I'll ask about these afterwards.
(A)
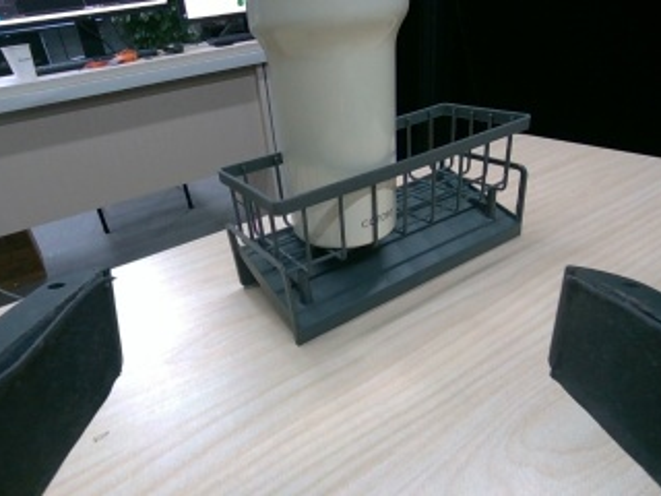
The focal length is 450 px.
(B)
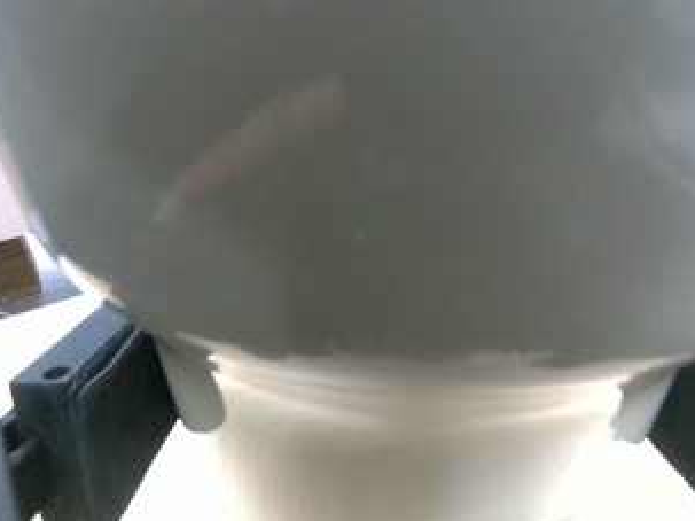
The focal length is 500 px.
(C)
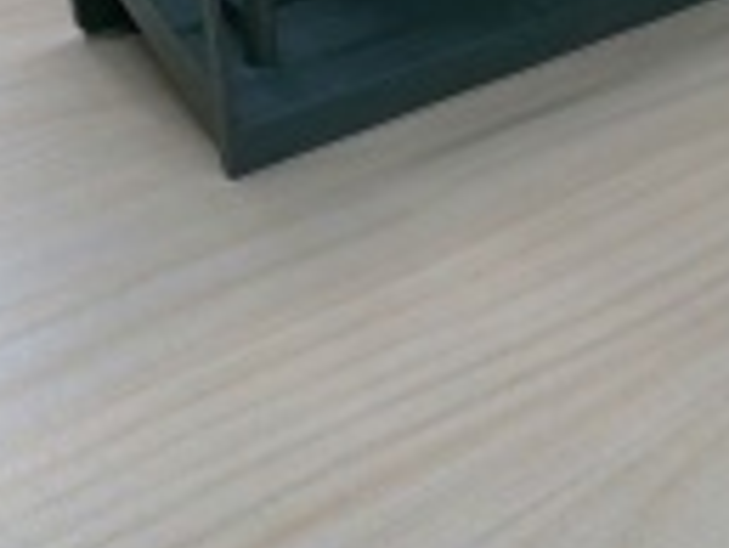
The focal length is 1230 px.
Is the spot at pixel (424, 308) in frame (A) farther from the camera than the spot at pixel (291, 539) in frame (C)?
yes
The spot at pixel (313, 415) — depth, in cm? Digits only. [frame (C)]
22
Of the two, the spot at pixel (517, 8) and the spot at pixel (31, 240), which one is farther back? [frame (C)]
spot at pixel (517, 8)
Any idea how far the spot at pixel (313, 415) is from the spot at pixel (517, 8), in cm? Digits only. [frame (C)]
14
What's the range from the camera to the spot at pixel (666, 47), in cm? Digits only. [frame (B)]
4
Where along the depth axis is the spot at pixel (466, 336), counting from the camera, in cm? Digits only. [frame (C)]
24
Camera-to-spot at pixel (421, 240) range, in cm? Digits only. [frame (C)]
27
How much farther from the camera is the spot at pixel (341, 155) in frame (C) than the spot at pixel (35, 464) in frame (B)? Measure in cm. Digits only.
23
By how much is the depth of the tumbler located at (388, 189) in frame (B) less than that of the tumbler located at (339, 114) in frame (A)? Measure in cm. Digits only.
22
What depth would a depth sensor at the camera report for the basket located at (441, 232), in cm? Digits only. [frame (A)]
38
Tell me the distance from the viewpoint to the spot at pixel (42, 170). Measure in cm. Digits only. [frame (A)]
132
